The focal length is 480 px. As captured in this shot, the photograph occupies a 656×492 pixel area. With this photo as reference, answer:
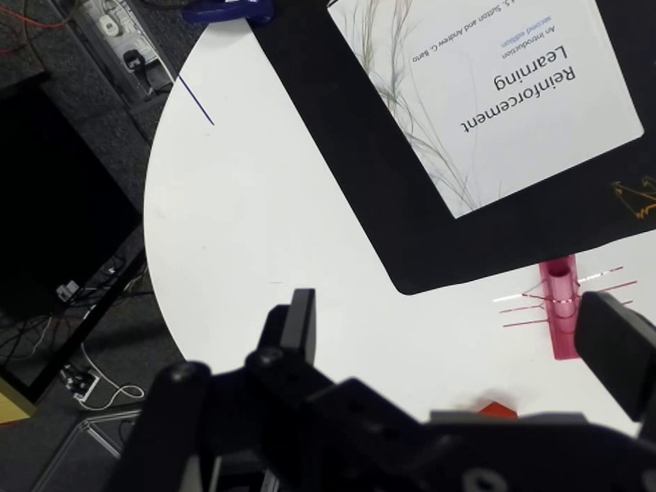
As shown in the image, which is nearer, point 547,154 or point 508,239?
point 547,154

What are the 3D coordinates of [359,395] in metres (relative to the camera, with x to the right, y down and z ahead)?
(0.006, 0.029, 0.094)

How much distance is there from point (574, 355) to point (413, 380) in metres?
0.250

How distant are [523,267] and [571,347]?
15.0cm

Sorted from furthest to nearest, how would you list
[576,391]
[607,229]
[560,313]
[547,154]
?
1. [576,391]
2. [560,313]
3. [607,229]
4. [547,154]

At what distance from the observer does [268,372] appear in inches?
4.27

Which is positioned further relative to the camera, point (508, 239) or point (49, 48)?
point (49, 48)

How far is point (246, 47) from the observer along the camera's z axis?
522 millimetres

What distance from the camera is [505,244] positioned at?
601 mm

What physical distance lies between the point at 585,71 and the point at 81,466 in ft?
10.448

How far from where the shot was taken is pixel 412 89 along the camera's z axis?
0.433 meters

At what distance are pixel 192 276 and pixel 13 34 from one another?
108.1 centimetres

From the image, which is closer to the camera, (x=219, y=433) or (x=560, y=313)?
(x=219, y=433)

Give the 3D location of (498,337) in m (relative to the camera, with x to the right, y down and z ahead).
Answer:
(0.252, 0.135, 0.699)

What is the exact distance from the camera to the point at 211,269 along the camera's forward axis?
722mm

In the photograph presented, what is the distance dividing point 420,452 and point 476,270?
1.915 ft

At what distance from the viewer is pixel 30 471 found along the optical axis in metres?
2.973

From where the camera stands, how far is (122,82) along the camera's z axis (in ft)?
4.516

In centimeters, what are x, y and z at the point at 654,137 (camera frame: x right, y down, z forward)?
(34.4, -11.5, 49.2)

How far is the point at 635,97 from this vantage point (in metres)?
0.474

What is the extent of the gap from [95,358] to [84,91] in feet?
4.107

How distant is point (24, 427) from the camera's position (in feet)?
8.836

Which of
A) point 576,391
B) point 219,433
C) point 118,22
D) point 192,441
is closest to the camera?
point 192,441
